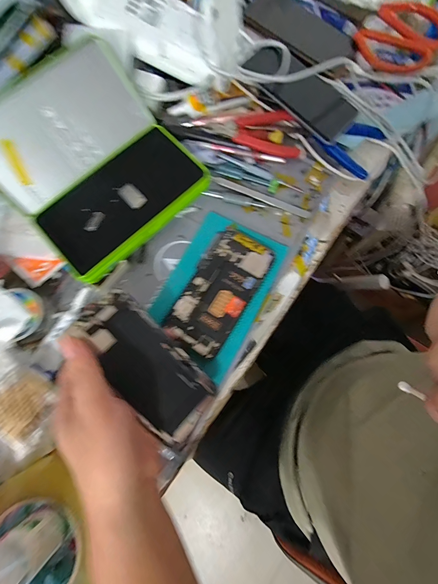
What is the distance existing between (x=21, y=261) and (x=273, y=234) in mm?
297

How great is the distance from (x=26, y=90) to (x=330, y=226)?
0.376 m

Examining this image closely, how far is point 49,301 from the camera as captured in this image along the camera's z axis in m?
0.308

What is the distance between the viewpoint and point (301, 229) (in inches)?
13.11

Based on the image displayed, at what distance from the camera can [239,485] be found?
0.481 m

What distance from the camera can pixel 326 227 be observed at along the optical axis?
340 millimetres

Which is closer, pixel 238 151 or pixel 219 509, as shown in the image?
pixel 238 151

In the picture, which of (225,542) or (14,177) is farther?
(225,542)

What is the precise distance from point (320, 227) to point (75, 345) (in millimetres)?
301

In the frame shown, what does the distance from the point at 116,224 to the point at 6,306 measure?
168 millimetres

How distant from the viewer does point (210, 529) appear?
35.89 inches

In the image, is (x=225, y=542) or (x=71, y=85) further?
(x=225, y=542)

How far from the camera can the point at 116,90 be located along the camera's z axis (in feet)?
1.007

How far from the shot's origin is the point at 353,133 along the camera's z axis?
1.186 ft

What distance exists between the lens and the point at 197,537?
88.9 cm

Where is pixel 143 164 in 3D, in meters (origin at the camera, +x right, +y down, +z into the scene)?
(-0.098, -0.167, 0.348)

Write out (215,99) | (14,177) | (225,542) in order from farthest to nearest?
(225,542) → (215,99) → (14,177)

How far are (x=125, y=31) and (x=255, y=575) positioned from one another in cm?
136.3

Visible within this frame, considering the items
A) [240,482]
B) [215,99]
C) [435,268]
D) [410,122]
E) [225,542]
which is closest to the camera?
[215,99]

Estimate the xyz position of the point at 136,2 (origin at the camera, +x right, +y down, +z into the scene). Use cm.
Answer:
(-9.9, -34.5, 31.7)

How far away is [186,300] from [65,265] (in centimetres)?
13.4

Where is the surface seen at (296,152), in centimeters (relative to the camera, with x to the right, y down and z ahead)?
(10.1, -18.2, 34.5)

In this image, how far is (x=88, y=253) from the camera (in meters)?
0.366
